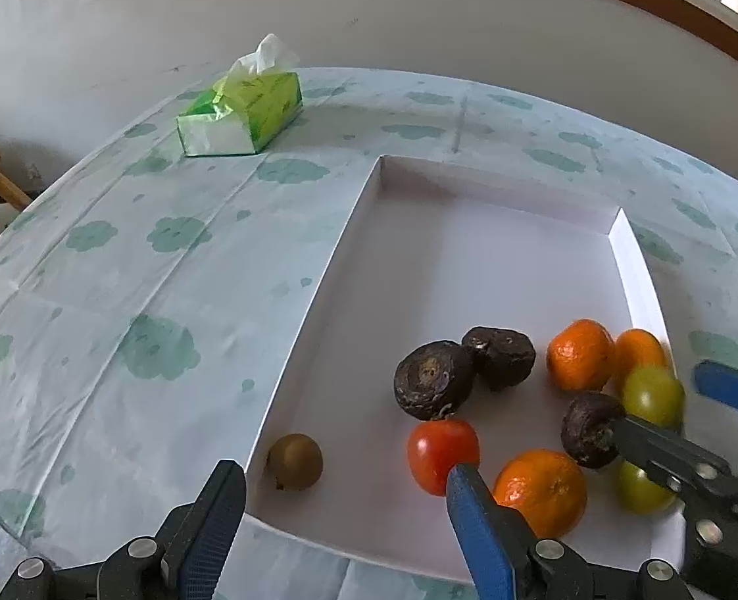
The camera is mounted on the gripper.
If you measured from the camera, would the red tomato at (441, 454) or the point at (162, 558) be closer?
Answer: The point at (162, 558).
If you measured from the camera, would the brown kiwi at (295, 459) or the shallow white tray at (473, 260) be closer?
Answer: The brown kiwi.
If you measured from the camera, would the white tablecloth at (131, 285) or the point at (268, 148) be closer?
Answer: The white tablecloth at (131, 285).
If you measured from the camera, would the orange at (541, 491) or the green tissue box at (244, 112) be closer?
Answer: The orange.
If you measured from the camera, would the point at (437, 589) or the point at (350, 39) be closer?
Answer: The point at (437, 589).
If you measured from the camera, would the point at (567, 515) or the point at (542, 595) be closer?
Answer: The point at (542, 595).
